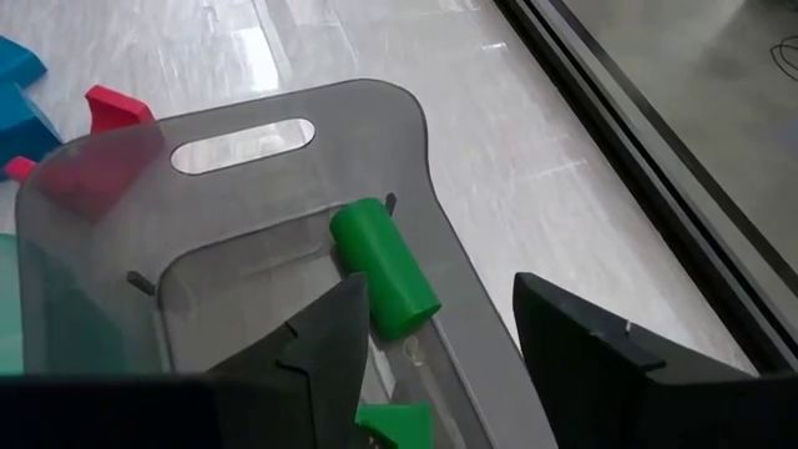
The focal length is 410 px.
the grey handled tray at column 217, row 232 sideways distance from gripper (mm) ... left: 102
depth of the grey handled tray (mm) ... 204
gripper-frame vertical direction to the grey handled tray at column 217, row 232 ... down
